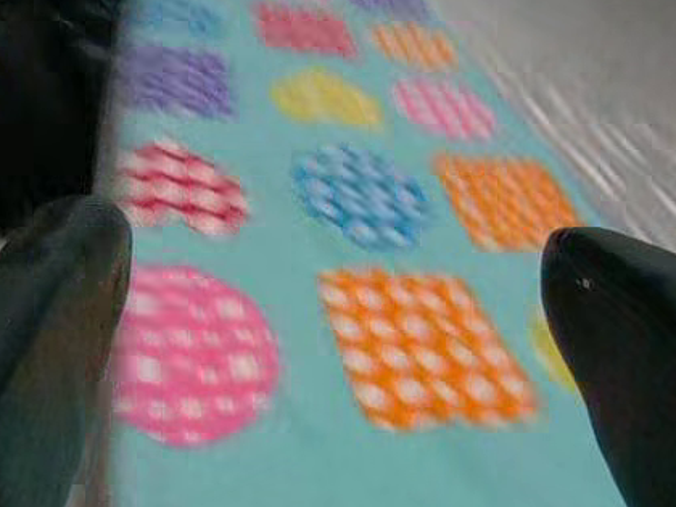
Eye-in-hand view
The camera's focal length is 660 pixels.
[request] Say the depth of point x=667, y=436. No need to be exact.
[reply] Maybe 76 mm.
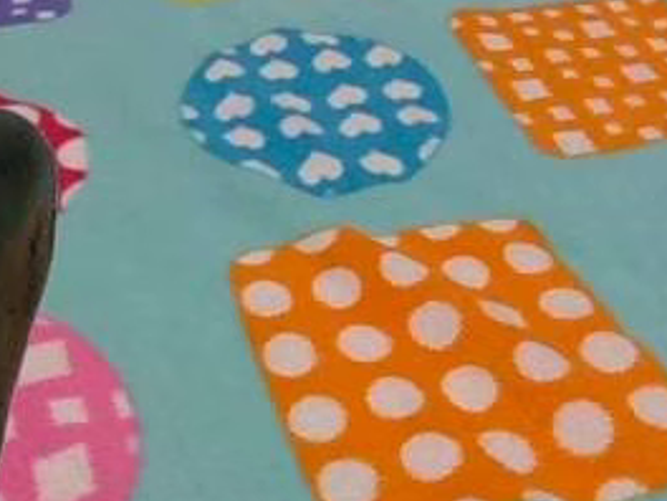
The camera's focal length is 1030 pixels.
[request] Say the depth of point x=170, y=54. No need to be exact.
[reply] Maybe 529 mm.
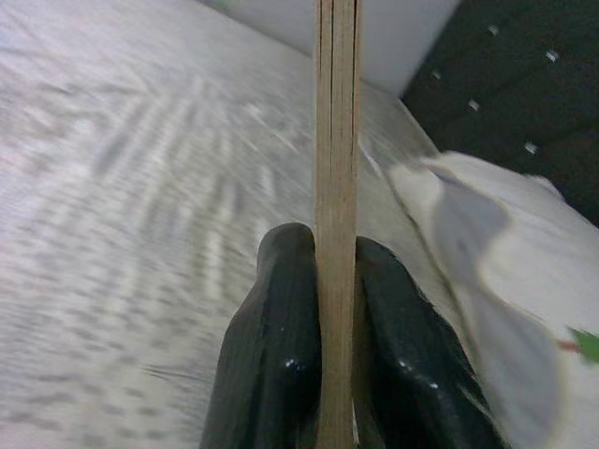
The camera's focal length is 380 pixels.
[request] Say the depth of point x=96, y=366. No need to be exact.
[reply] Maybe 282 mm.
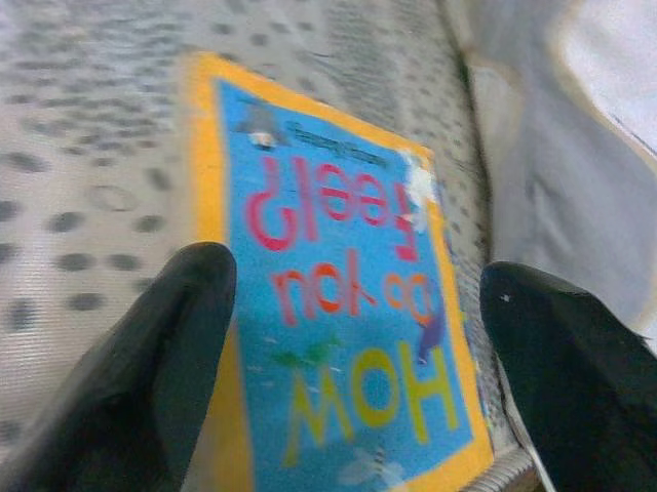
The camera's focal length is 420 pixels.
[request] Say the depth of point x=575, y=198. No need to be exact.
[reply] Maybe 255 mm.
